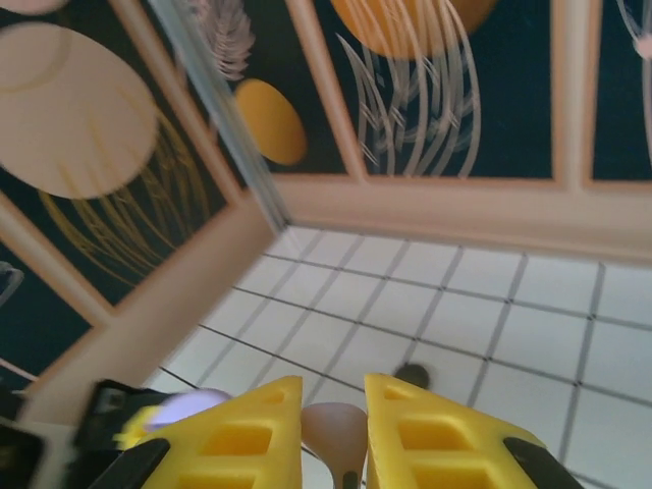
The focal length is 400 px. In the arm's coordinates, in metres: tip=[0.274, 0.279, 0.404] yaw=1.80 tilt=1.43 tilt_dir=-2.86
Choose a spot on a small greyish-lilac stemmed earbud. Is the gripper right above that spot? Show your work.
Small greyish-lilac stemmed earbud: pixel (333, 434)
Spot straight below the gripper: (335, 397)
Gap right in the picture ≈ 0.000 m
Gap up in the picture ≈ -0.009 m
Picture right, in the arm's axes = (cos(yaw), sin(yaw)) = (cos(1.80), sin(1.80)) = (-0.227, 0.974)
Picture up, in the arm's axes = (-sin(yaw), cos(yaw)) = (-0.974, -0.227)
Move = gap right · picture right + gap up · picture up = 0.000 · (-0.227, 0.974) + (-0.009) · (-0.974, -0.227) = (0.009, 0.002) m
Goal = tip + move = (0.274, 0.279) + (0.009, 0.002) = (0.283, 0.281) m
Length of the move = √(0.009² + 0.002²) = 0.009 m
Lined up (within 0.02 m)? 0.009 < 0.02, so yes
